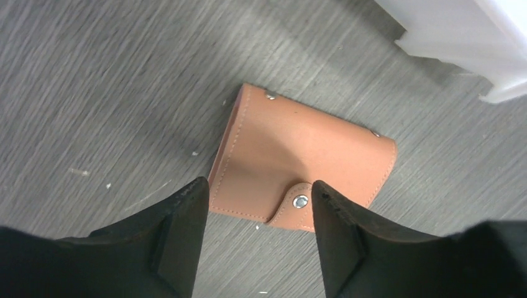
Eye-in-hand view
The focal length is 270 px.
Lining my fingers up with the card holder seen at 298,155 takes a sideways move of 23 millimeters to the right.
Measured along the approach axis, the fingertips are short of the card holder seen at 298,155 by 15 millimeters.
